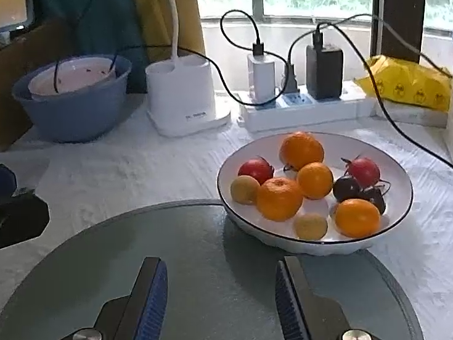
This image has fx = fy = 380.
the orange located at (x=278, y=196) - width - 4 centimetres.
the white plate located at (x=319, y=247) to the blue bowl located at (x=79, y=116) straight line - 32 centimetres.
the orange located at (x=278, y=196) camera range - 31 centimetres.
